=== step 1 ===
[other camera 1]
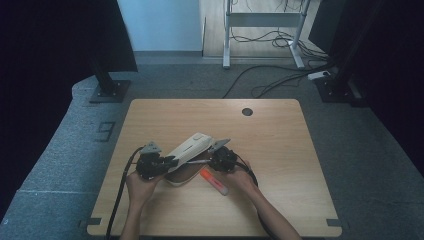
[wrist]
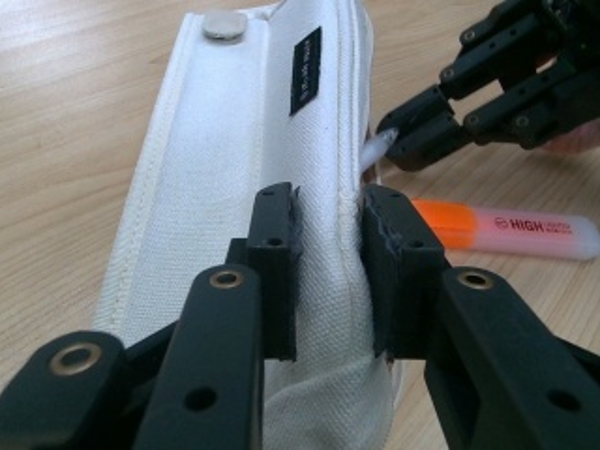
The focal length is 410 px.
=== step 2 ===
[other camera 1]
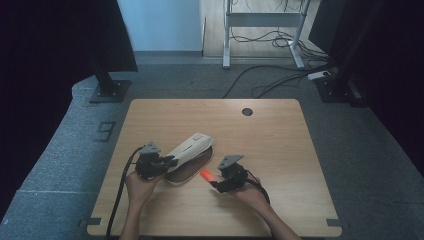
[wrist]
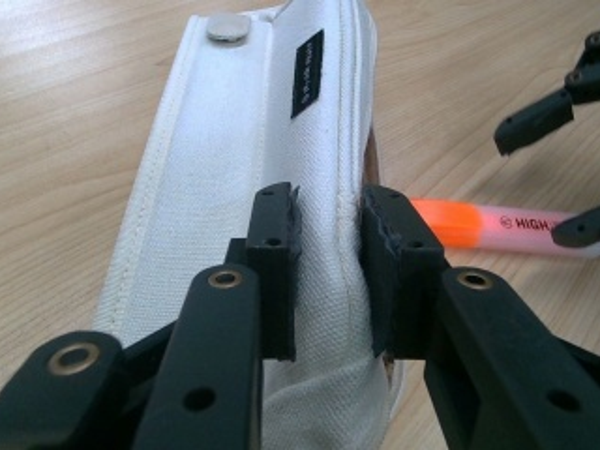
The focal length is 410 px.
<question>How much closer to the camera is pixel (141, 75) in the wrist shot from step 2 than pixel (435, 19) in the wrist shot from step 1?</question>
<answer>10.0 centimetres</answer>
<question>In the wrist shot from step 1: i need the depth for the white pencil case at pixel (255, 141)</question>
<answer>20.6 centimetres</answer>
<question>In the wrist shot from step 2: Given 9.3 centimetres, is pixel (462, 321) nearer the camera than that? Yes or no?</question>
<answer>Yes</answer>
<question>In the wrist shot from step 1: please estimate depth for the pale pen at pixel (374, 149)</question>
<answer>22.0 centimetres</answer>
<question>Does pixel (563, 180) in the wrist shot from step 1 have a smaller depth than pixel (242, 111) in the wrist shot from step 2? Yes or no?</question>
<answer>No</answer>
